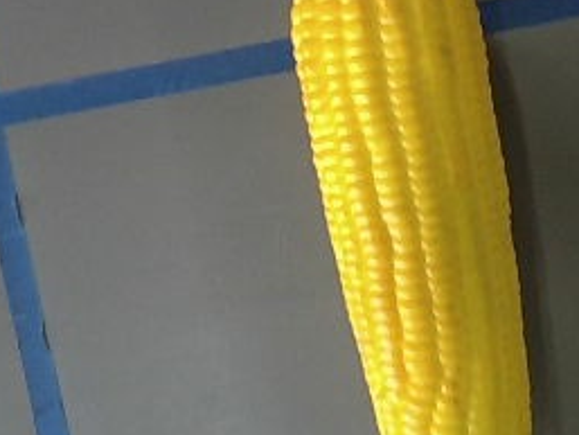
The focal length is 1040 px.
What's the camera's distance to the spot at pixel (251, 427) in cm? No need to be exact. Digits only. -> 32
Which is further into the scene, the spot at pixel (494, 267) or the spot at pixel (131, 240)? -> spot at pixel (131, 240)
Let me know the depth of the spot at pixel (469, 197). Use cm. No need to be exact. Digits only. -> 27
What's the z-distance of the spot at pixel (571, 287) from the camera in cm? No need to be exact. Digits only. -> 30
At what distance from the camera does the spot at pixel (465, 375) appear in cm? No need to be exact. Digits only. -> 27
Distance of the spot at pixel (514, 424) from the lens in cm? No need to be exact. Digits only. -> 28
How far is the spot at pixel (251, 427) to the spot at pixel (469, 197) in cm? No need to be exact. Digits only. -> 10
